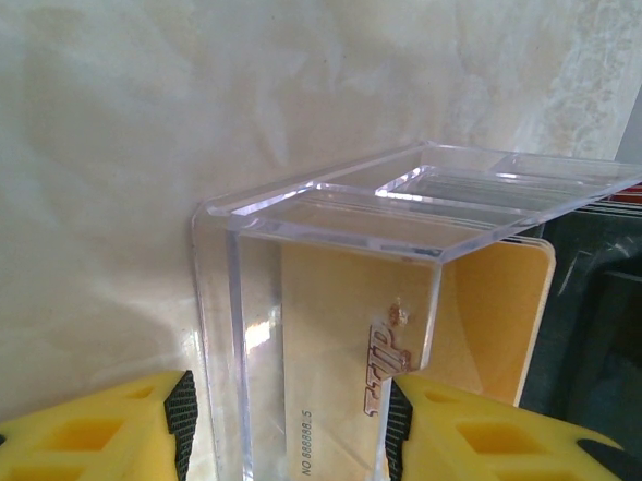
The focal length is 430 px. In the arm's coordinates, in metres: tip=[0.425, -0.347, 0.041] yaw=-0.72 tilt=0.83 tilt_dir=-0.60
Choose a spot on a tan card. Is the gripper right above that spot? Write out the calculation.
Tan card: pixel (337, 375)
Spot straight below the gripper: (227, 353)
Error right in the picture ~ 0.015 m
Error up in the picture ~ -0.002 m
Picture right, in the arm's axes = (cos(yaw), sin(yaw)) = (cos(-0.72), sin(-0.72)) = (0.752, -0.659)
Picture up, in the arm's axes = (-sin(yaw), cos(yaw)) = (0.659, 0.752)
Move = error right * picture right + error up * picture up = 0.015 * (0.752, -0.659) + (-0.002) * (0.659, 0.752) = (0.010, -0.011) m
New position = tip + move = (0.425, -0.347) + (0.010, -0.011) = (0.435, -0.358) m
Length of the move = sqrt(0.010**2 + (-0.011)**2) = 0.015 m
Lined up (within 0.02 m)? 0.015 < 0.02, so yes
